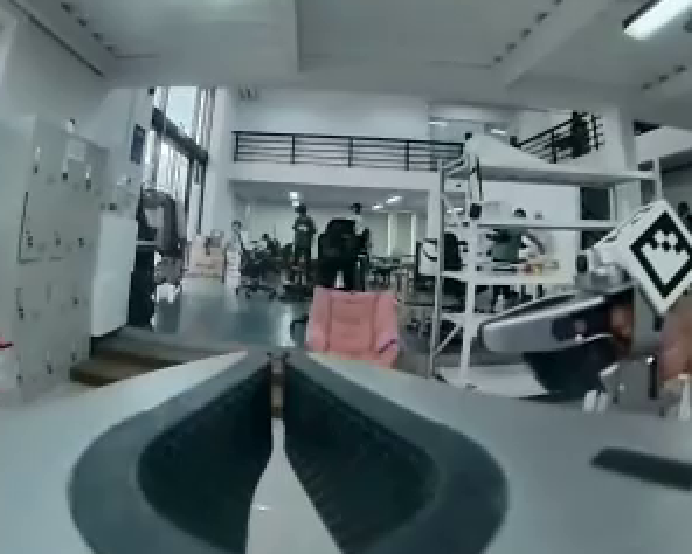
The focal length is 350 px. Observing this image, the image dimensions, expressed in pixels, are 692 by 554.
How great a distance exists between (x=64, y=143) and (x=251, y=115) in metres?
4.060

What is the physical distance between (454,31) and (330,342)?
2.763 m

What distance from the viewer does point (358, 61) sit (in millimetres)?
2971

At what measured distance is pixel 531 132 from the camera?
20.165 feet

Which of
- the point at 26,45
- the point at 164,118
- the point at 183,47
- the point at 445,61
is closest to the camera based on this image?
the point at 26,45

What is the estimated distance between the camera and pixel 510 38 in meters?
2.523

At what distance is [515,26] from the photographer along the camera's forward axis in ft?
7.709

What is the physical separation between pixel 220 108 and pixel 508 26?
440.6 centimetres

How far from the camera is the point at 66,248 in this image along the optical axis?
2.088 m

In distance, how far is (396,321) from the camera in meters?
2.810

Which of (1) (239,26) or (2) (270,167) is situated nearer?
(1) (239,26)

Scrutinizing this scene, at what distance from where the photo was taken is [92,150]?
7.199 feet

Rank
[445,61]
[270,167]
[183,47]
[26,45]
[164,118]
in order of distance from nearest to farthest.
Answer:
[26,45] → [183,47] → [445,61] → [164,118] → [270,167]

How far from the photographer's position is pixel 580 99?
127.42 inches

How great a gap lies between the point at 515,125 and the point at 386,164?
2768 mm

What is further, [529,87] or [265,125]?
[265,125]

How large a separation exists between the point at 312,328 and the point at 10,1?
339.6cm

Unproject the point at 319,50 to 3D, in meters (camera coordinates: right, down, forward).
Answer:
(-0.185, -2.073, 2.819)

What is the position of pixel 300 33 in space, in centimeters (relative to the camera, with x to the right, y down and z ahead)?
(-32.5, -204.8, 251.9)

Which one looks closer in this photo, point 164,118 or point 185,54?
point 185,54

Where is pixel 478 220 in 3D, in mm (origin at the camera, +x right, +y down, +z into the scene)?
(987, -385, 2617)

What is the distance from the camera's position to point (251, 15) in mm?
2184

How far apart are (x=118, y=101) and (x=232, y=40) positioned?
5.369 feet
